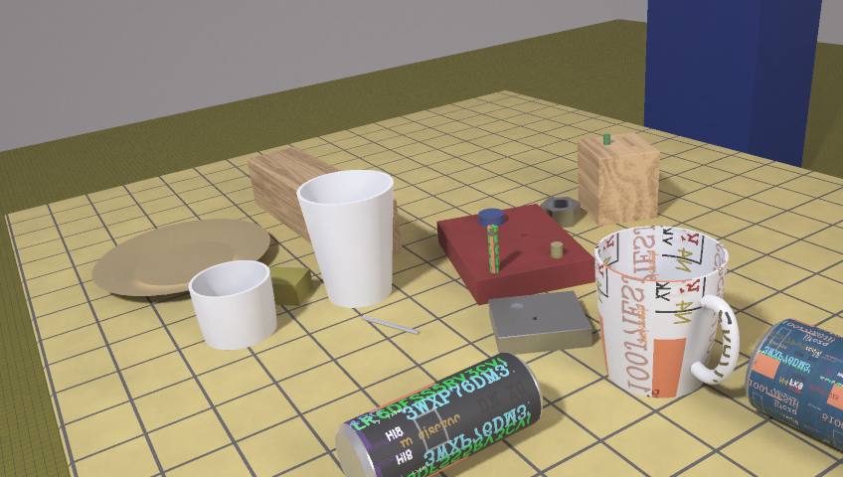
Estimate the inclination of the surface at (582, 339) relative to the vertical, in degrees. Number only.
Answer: 0
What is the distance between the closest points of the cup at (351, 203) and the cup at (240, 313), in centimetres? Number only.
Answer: 4.6
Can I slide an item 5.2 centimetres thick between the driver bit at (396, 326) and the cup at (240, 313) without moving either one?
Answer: yes
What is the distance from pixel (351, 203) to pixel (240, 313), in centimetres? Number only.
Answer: 13.3
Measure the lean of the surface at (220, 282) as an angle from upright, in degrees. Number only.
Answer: 2
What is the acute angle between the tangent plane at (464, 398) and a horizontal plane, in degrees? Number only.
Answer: 30
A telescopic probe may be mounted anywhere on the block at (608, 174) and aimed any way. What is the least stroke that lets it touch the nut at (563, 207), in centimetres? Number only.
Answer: 1.2
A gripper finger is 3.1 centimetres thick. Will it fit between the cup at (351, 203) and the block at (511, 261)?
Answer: yes
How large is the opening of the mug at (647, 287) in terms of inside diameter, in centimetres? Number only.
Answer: 8.6
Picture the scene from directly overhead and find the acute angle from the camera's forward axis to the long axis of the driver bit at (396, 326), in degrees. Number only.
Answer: 54
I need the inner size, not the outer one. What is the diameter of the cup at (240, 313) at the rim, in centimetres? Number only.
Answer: 6.5
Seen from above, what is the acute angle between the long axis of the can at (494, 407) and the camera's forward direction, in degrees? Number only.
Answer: 61
